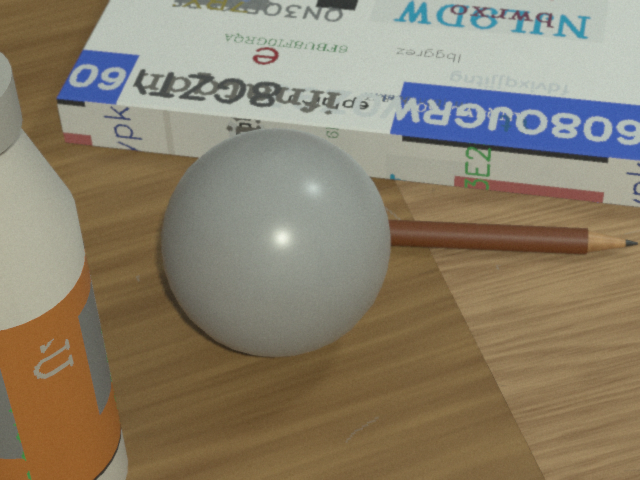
I'd like the distance from the camera to the pen at (501, 237). Use a full sentence.
=> The pen at (501, 237) appears at a camera distance of 46.4 cm.
Please tell me the depth of the ball at (275, 242) as seen from the camera. Use a full sentence.
=> Along the camera's viewing axis, the ball at (275, 242) is 39.5 cm out.
Which is farther out, the surface at (86, 213) or the surface at (210, 303)? Use a full sentence.
=> Between the surface at (86, 213) and the surface at (210, 303), the object deeper in the scene is the surface at (86, 213).
quick q: the surface at (354, 115) farther from cam than the surface at (86, 389)? True or false?
=> true
What's the depth to the surface at (482, 238)? Use a full sentence.
=> By my estimate, the surface at (482, 238) is 46.5 cm from the camera.
